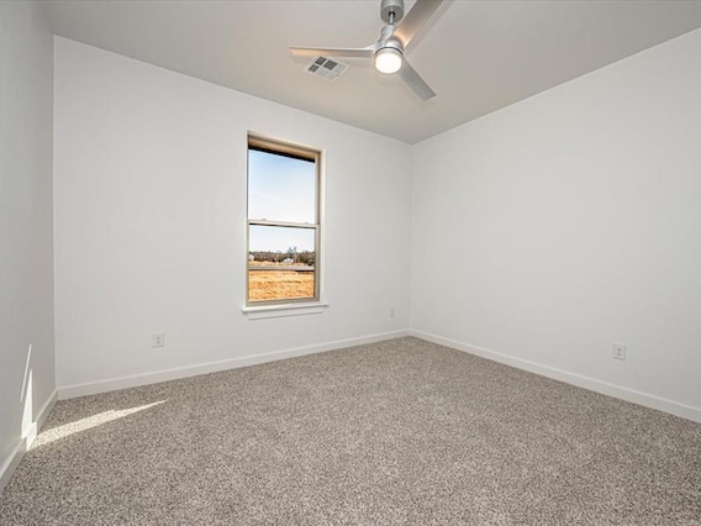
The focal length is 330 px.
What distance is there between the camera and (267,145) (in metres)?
3.39

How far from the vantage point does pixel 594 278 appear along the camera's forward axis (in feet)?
8.51

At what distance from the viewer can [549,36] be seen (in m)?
2.19

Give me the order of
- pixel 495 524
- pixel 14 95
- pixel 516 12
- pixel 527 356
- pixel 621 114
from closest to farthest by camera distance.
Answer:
pixel 495 524, pixel 14 95, pixel 516 12, pixel 621 114, pixel 527 356

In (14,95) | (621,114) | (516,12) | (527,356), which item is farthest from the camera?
(527,356)

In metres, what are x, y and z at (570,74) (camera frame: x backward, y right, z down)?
(-2.63, 1.82, -1.55)

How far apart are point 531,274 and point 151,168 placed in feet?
11.4

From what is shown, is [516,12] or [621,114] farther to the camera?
[621,114]

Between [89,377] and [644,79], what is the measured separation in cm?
463

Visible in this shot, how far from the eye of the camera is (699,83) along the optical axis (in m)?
2.09

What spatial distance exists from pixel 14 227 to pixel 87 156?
1045 mm

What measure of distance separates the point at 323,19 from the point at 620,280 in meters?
2.85

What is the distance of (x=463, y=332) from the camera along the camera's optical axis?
144 inches

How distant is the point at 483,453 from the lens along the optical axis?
1718 millimetres

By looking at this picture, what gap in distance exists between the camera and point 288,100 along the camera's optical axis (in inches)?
127

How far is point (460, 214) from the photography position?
3.72m

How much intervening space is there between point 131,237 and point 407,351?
9.33 feet

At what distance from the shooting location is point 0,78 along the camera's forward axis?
1489mm

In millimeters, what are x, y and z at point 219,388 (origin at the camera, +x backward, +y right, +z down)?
(-2600, -1034, 990)

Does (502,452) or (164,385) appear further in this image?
(164,385)

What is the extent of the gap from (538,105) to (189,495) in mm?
3784

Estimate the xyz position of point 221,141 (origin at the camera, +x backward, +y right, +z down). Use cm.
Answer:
(-299, -117, -110)

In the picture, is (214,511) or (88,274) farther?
(88,274)
